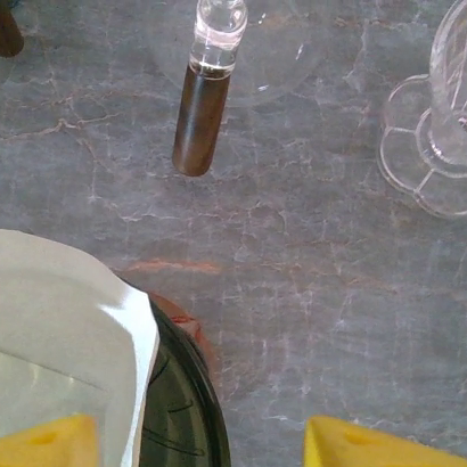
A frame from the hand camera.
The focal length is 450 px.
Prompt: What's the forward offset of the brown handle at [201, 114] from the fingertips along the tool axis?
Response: 0.154 m.

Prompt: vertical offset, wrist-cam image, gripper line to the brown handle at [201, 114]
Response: Up by 0.046 m.

